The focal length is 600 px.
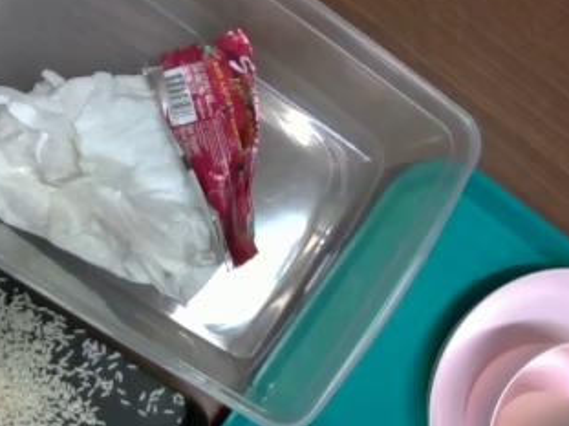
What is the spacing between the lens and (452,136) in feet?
1.05

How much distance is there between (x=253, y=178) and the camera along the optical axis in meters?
0.39

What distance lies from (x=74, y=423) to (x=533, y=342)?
12.31 inches

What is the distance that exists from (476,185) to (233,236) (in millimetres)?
173

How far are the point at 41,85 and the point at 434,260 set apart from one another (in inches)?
10.90

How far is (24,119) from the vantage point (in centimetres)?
31.8

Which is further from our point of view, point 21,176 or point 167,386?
point 167,386

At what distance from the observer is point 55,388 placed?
35.2 centimetres

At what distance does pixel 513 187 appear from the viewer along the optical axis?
0.44m

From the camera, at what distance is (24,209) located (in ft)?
1.06

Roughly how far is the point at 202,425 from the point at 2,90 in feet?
0.78

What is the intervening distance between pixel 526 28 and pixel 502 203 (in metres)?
0.12

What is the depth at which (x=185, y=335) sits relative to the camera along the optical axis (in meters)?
0.38

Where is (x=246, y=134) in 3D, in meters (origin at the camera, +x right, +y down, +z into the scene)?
(-0.024, -0.046, 0.356)

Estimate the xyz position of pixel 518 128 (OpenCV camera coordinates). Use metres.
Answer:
(0.157, -0.056, 0.446)

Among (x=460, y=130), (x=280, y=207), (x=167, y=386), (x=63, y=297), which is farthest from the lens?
(x=280, y=207)

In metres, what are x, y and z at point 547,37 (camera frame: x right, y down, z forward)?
(0.177, -0.119, 0.453)

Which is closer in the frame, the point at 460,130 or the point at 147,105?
the point at 460,130

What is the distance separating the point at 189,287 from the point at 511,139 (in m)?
0.25

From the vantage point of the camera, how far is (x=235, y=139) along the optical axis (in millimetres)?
354

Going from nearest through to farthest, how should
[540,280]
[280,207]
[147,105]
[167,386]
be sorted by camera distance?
1. [147,105]
2. [167,386]
3. [280,207]
4. [540,280]

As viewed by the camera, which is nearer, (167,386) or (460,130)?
(460,130)

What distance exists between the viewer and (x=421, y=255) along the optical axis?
307 mm
